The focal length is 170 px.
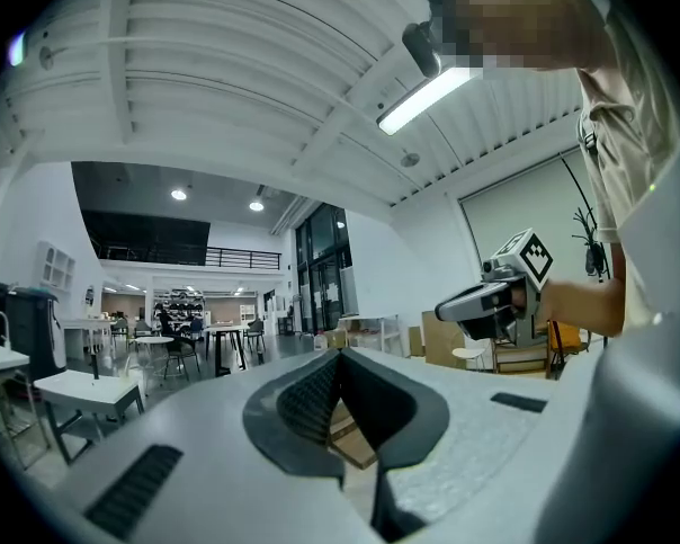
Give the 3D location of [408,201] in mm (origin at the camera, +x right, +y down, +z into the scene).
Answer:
(1219, -1256, 2772)

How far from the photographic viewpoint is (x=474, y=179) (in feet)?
6.383

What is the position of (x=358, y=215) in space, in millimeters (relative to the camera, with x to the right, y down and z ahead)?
(440, -1321, 3845)

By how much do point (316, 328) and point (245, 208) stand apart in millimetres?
6047

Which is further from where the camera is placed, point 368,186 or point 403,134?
point 368,186

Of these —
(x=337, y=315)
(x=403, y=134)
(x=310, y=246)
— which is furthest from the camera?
(x=310, y=246)

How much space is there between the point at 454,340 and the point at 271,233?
26.778 ft

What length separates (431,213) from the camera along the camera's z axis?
2513 millimetres

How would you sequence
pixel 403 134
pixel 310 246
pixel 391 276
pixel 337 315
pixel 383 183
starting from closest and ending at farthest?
pixel 403 134 → pixel 383 183 → pixel 391 276 → pixel 337 315 → pixel 310 246

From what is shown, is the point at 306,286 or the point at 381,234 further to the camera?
the point at 306,286

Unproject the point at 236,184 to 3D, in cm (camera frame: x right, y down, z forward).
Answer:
(-407.4, -345.9, 560.3)

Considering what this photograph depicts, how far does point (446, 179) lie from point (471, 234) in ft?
3.073

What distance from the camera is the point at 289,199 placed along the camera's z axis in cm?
667.7

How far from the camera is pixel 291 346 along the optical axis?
4497mm

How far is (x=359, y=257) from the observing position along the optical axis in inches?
149.83

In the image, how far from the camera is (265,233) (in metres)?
7.720

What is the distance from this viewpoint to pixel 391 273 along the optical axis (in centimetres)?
315.3

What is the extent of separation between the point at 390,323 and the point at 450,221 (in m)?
2.006

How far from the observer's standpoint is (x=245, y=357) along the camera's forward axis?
10.915 feet

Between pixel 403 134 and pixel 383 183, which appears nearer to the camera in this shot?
pixel 403 134

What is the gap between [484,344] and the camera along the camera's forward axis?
1.837 meters

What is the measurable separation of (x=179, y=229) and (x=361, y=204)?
7969 millimetres

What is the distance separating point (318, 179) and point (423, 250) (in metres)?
1.977
